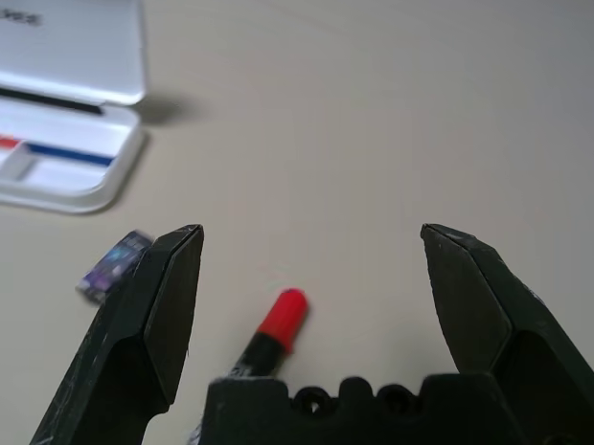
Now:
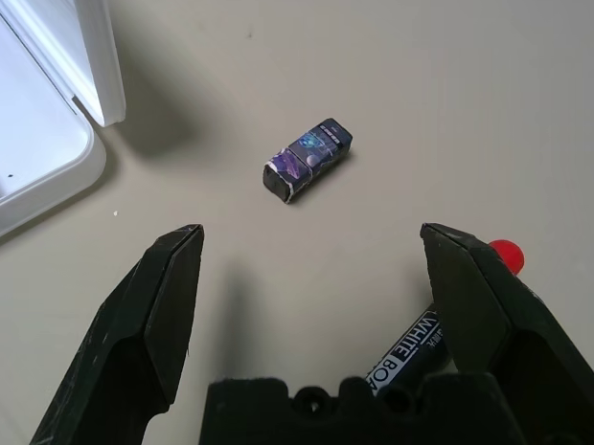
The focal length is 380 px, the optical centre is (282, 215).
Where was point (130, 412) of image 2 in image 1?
on the gripper
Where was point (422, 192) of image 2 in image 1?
[223, 269]
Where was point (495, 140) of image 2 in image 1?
[278, 211]
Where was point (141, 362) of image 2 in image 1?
on the gripper
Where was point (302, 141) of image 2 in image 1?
[108, 256]
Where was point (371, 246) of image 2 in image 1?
hidden
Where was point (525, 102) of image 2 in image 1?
[297, 177]
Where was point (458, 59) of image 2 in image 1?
[241, 157]
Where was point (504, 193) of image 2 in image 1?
[290, 251]
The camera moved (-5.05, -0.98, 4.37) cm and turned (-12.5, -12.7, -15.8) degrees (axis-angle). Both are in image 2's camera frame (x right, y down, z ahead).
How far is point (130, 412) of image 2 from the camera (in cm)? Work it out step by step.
Match in image 1: it moves with the camera, so can't triangulate
Depth by eye ≈ 7.5 cm
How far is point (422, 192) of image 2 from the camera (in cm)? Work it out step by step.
Match in image 1: (223, 269)
Lens distortion: small
Corrected for the turn = (223, 269) rotated by (12.5, 12.7, 15.8) degrees = (306, 180)
Disparity in x = 306 − 422 = -116 px
Pixels from centre = 306 − 282 = 24 px
Depth = (focal length × move right − pixels from centre × move ahead) ÷ disparity = (380 × (-5.05) − 24 × 4.37) ÷ (-116) = (-1919 − 104.88) ÷ (-116) = -2023.88 ÷ (-116) = 17.4 cm
